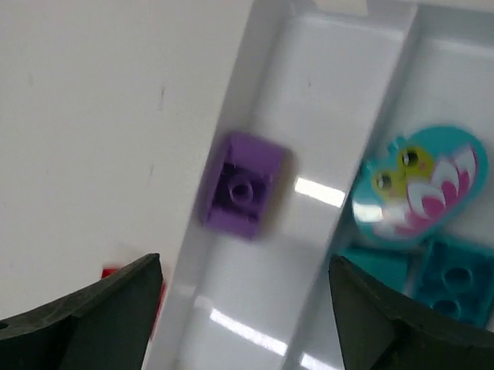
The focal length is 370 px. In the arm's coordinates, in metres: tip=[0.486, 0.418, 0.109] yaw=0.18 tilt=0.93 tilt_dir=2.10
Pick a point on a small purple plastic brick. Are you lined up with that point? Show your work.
Small purple plastic brick: pixel (243, 176)
Spot straight below the gripper: (299, 246)
Gap right in the picture ≈ -0.026 m
Gap up in the picture ≈ 0.040 m
Picture right, in the arm's axes = (cos(yaw), sin(yaw)) = (cos(0.18), sin(0.18)) = (0.984, 0.179)
Picture up, in the arm's axes = (-sin(yaw), cos(yaw)) = (-0.179, 0.984)
Move = gap right × picture right + gap up × picture up = -0.026 × (0.984, 0.179) + 0.040 × (-0.179, 0.984) = (-0.033, 0.035) m
Target = tip + move = (0.486, 0.418) + (-0.033, 0.035) = (0.453, 0.453) m
Distance to move = √((-0.033)² + 0.035²) = 0.048 m
Lined up (within 0.02 m)? 0.048 ≥ 0.02, so no
